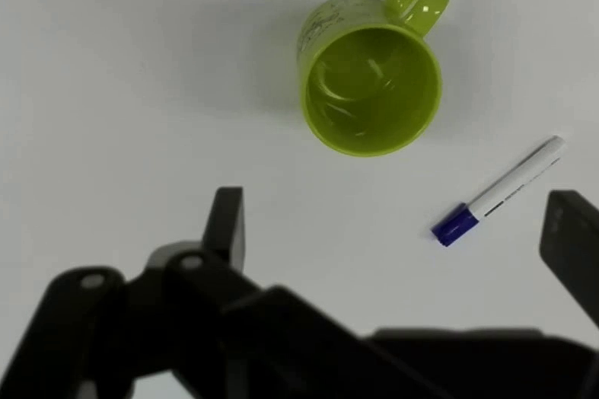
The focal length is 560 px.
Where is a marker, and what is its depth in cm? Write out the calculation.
Location: (469, 213)
Edge pixels: (437, 237), (564, 143)
Size in pixels = √((564 - 437)² + (237 - 143)²) = 158 px
Physical size ≈ 12.9 cm
Distance = focal length · physical size / size in pixels = 560 · 12.9 / 158 = 45.7 cm
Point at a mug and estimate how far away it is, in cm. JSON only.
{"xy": [365, 59], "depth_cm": 42.0}
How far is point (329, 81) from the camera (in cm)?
42.5
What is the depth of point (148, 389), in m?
0.575
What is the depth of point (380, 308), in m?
0.532
